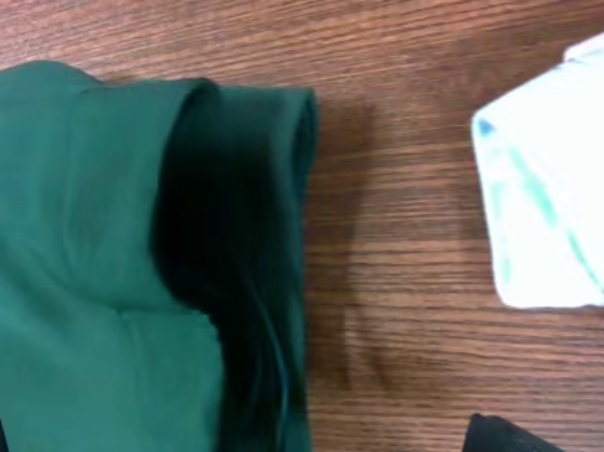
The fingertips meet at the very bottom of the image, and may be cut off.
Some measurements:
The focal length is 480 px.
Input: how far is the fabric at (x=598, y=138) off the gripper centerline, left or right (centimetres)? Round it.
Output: 7 cm right
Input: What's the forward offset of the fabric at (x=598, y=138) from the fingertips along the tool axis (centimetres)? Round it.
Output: 3 cm
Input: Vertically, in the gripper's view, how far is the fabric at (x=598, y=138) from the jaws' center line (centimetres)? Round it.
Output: 5 cm up
